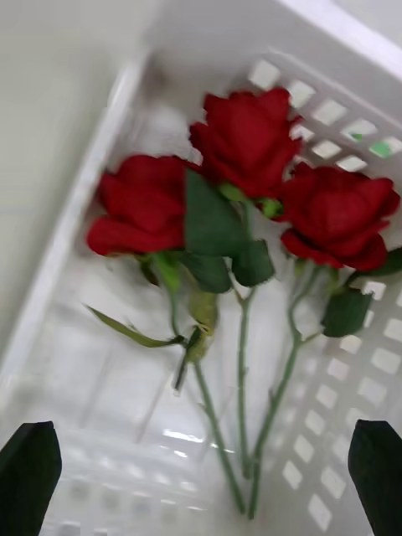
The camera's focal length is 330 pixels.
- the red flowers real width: 6.1 cm
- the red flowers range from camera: 20.2 cm
